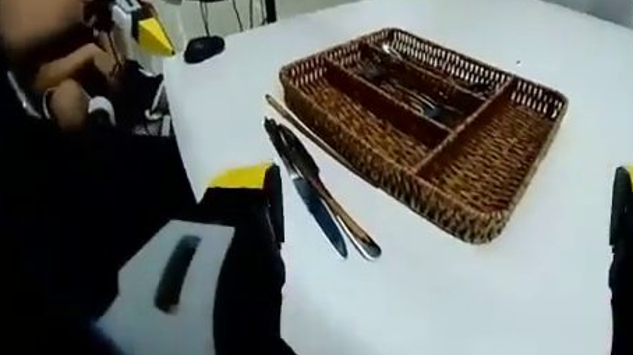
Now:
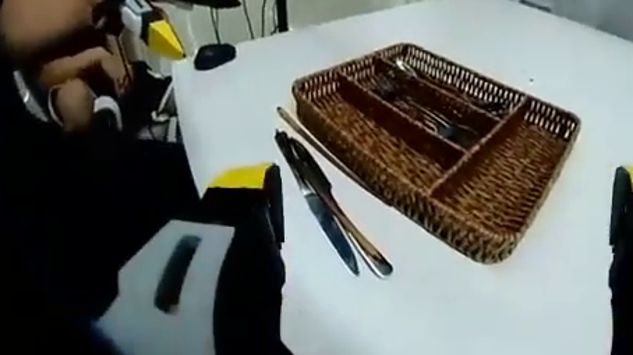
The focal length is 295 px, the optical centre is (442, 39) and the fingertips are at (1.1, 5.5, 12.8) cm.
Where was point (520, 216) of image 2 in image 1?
[508, 195]
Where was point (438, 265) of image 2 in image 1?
[426, 246]
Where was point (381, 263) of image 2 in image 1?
[369, 246]
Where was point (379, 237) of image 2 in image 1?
[367, 218]
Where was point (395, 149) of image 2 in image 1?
[381, 131]
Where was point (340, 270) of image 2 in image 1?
[329, 254]
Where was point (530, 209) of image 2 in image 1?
[517, 188]
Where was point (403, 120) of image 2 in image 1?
[389, 102]
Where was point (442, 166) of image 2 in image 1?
[428, 146]
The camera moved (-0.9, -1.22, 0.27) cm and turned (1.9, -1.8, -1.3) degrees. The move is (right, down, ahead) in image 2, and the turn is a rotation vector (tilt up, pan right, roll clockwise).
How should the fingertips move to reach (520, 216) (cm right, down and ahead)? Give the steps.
Match in image 1: (508, 195)
Lens distortion: too large to triangulate
Depth ≈ 27.3 cm
Right of the camera ≈ 8.6 cm
Down from the camera ≈ 19.5 cm
From the fingertips = (right, down, depth) − fingertips = (8.6, 19.5, 27.3) − (1.1, 5.5, 12.8) = (7.5, 14.0, 14.5) cm
Between the fingers? no
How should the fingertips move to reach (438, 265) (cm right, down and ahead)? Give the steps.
Match in image 1: (426, 246)
Lens distortion: too large to triangulate
Depth ≈ 21.9 cm
Right of the camera ≈ -0.4 cm
Down from the camera ≈ 21.5 cm
From the fingertips = (right, down, depth) − fingertips = (-0.4, 21.5, 21.9) − (1.1, 5.5, 12.8) = (-1.5, 16.0, 9.1) cm
Between the fingers? no
